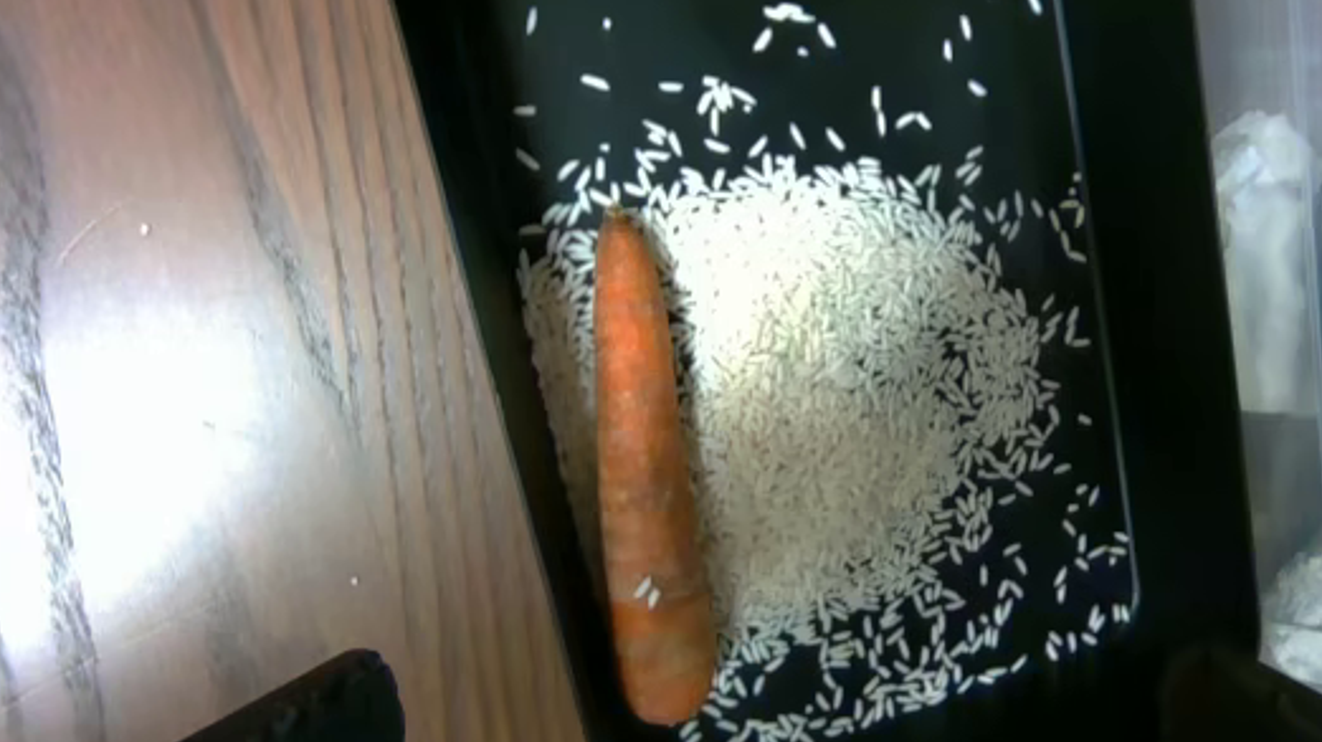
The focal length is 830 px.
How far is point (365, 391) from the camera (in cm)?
20.8
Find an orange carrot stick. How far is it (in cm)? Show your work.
Position in the image: (649, 510)
Edges: (611, 211), (675, 721)
Size in the image = √((675 - 611)² + (721 - 211)²) = 514 px
True size ≈ 13.0 cm
Depth = focal length × true size / size in the image = 830 × 13.0 / 514 = 21.0 cm
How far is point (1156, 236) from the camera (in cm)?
23.2
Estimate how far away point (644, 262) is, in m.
0.205
